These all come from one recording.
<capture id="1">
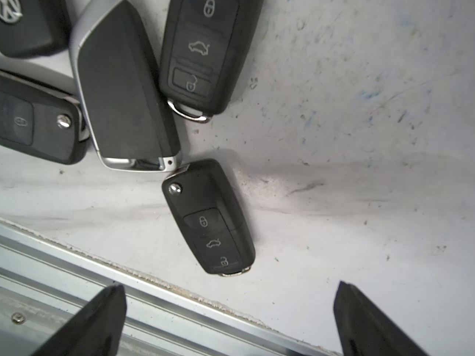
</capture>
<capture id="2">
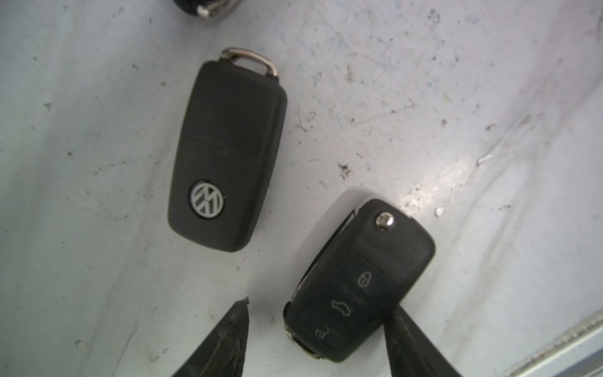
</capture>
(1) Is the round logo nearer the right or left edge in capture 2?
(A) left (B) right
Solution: (A)
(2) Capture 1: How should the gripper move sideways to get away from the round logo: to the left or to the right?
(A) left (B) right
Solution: (B)
